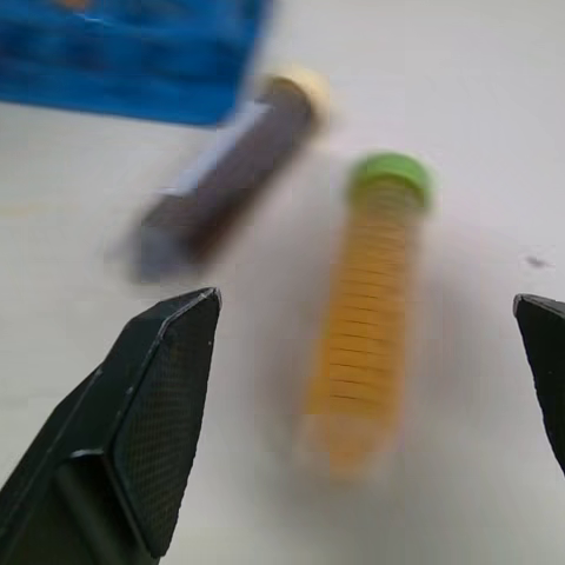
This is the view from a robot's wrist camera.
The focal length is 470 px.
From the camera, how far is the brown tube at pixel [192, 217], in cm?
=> 16.7 cm
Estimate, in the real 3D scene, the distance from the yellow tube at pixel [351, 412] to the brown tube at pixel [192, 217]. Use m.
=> 0.089 m
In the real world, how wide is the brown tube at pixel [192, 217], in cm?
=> 2.7 cm
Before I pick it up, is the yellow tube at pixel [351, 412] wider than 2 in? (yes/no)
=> no
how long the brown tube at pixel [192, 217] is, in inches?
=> 4.6 in
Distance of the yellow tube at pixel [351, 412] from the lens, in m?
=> 0.129 m
